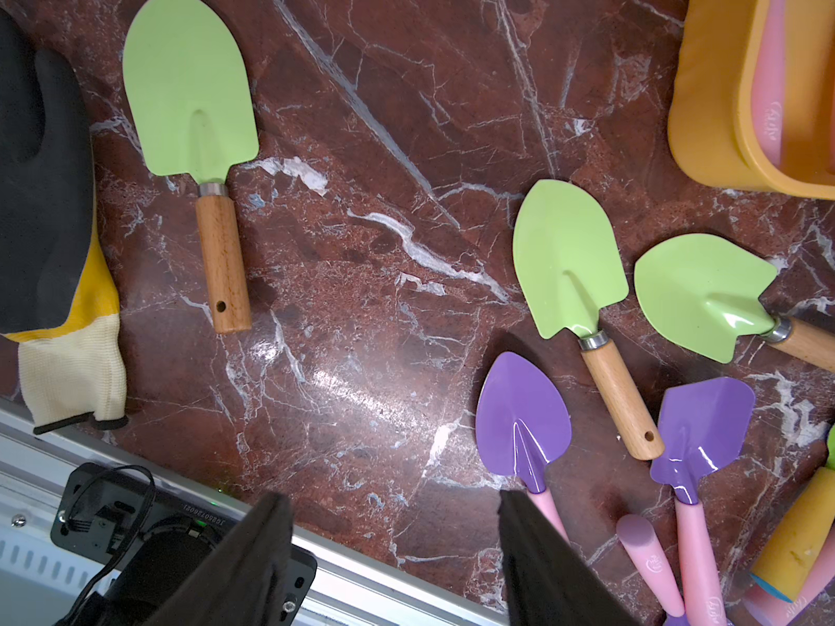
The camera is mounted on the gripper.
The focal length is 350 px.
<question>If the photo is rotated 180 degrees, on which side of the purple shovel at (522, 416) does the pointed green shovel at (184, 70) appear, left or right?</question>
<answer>Right</answer>
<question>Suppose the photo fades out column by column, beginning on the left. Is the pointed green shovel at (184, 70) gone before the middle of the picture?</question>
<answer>Yes</answer>
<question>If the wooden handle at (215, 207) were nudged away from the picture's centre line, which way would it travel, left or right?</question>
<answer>Left</answer>
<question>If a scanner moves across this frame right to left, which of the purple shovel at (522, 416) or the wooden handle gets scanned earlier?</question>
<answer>The purple shovel</answer>
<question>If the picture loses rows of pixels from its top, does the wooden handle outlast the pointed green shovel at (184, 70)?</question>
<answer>Yes</answer>
